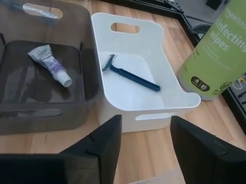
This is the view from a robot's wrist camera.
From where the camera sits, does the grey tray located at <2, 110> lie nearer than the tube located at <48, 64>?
Yes.
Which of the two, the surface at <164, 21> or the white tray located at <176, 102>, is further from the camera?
surface at <164, 21>
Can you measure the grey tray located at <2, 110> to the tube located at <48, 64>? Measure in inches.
4.7
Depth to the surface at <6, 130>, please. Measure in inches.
7.7
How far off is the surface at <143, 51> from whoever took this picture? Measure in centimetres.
35.4
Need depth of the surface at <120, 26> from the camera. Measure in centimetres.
42.7
